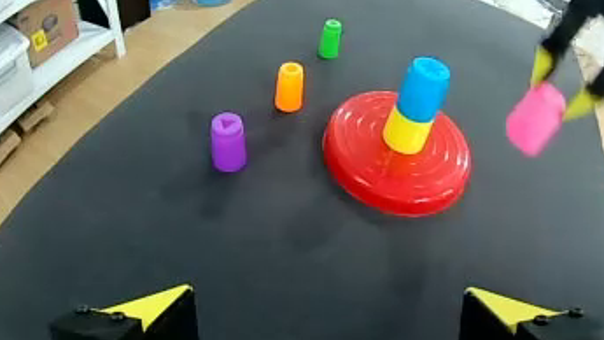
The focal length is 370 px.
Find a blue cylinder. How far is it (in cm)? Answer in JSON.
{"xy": [424, 88], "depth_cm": 33.4}
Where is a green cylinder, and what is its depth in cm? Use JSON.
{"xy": [331, 32], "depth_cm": 50.5}
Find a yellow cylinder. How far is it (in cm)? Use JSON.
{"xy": [405, 134], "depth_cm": 37.7}
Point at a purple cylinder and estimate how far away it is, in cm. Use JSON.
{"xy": [226, 134], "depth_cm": 34.2}
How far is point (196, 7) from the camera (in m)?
1.93
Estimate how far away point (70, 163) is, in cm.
34.3
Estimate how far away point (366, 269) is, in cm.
32.6
